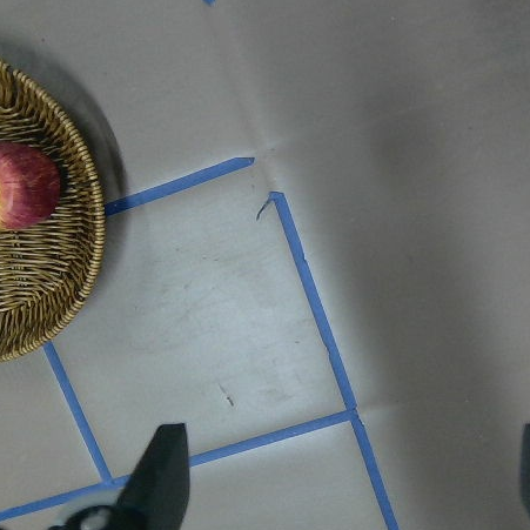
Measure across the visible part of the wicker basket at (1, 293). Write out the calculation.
Actual size ≈ 22.0 cm
Edges: (11, 68), (11, 357)
Apparent size = 357 − 68 = 289 px
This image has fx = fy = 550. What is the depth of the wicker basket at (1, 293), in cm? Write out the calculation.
Depth = focal length × actual size / apparent size = 550 × 22.0 / 289 = 41.9 cm
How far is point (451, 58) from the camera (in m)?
0.41
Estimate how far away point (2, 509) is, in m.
0.51
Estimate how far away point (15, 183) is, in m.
0.38
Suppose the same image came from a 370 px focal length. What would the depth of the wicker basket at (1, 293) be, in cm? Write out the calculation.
Depth = focal length × actual size / apparent size = 370 × 22.0 / 289 = 28.2 cm
